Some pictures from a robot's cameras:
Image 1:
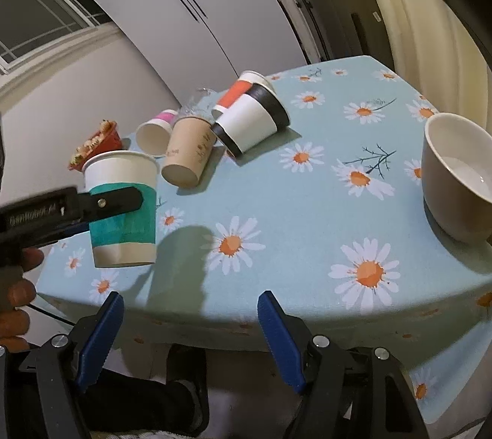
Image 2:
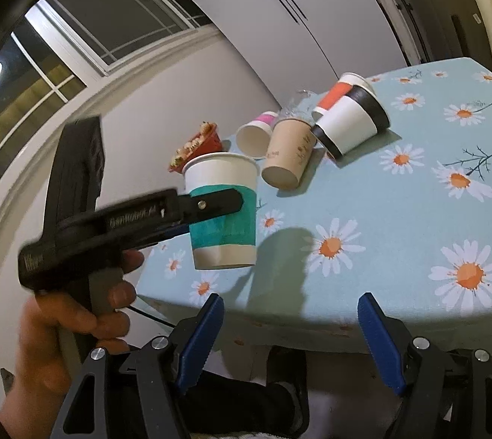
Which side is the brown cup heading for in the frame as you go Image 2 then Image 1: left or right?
Left.
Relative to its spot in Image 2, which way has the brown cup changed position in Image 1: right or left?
Left.
